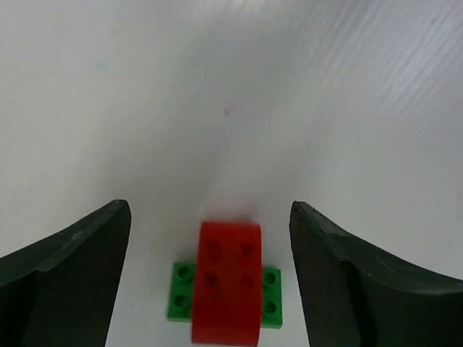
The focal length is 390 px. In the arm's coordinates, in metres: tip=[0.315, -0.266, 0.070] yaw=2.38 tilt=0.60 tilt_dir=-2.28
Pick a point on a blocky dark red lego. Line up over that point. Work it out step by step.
Blocky dark red lego: at (227, 278)
Where the gripper would land: (217, 164)
Offset right in the image ~ 0.007 m
Offset up in the image ~ -0.049 m
Image right, in the arm's axes = (cos(yaw), sin(yaw)) = (cos(2.38), sin(2.38)) = (-0.724, 0.690)
Image up, in the arm's axes = (-sin(yaw), cos(yaw)) = (-0.690, -0.724)
Move = offset right * image right + offset up * image up = 0.007 * (-0.724, 0.690) + (-0.049) * (-0.690, -0.724) = (0.029, 0.040) m
Goal = tip + move = (0.315, -0.266) + (0.029, 0.040) = (0.344, -0.226) m
Distance to move = sqrt(0.029**2 + 0.040**2) = 0.049 m
Lined up already (within 0.02 m)? 0.049 >= 0.02, so no
